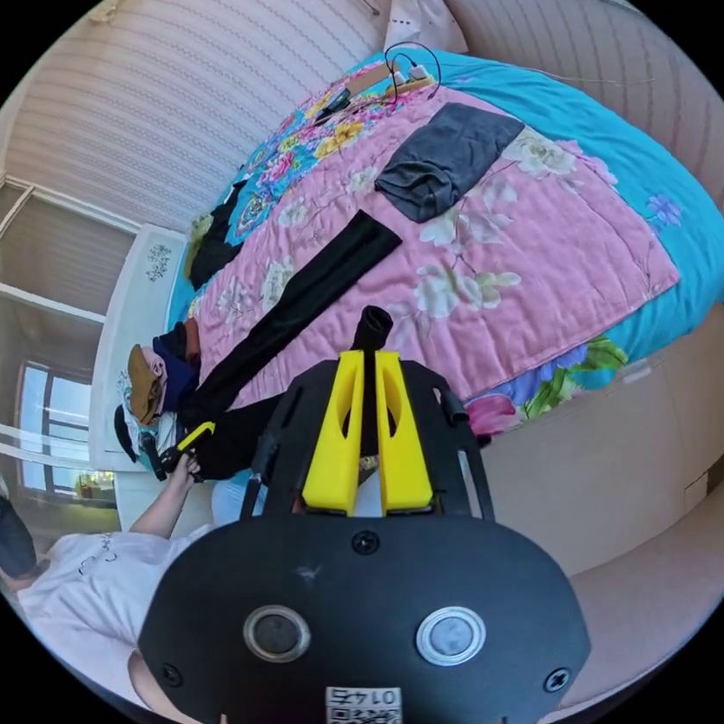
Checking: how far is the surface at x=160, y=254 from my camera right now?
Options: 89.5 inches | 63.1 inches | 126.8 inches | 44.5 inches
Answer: 63.1 inches
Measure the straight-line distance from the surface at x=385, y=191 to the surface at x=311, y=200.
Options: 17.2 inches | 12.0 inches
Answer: 12.0 inches
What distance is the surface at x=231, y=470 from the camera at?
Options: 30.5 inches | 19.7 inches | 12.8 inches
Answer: 30.5 inches
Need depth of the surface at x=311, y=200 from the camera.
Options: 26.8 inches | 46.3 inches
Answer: 26.8 inches
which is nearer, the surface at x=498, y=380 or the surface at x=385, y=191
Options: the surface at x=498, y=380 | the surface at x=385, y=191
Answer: the surface at x=498, y=380
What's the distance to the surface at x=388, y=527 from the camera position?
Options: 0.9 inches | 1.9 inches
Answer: 1.9 inches
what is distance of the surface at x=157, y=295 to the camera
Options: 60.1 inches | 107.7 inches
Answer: 60.1 inches
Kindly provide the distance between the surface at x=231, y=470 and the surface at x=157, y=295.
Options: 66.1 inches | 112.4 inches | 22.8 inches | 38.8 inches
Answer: 66.1 inches
